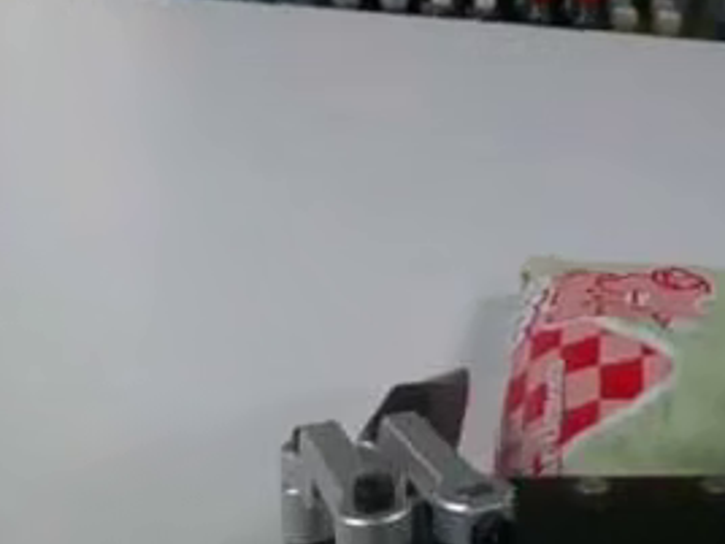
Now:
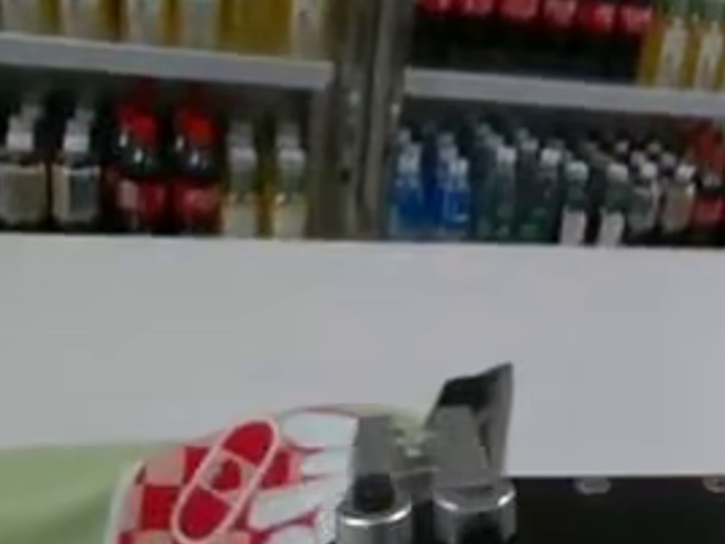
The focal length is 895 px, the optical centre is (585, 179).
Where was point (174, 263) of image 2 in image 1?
[653, 55]
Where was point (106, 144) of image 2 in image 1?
[508, 2]
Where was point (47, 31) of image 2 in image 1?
out of view
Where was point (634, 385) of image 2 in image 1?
out of view
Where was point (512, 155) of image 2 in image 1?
out of view
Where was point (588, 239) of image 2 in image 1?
out of view
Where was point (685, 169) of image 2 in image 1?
out of view
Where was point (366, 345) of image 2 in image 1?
out of view
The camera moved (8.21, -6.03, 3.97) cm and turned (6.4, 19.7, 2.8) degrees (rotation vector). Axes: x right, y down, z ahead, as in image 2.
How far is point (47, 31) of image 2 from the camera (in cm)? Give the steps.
Match in image 1: out of view, so can't triangulate
Depth ≈ 118.7 cm
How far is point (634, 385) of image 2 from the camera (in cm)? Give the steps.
Match in image 1: out of view, so can't triangulate
Depth ≈ 48.3 cm
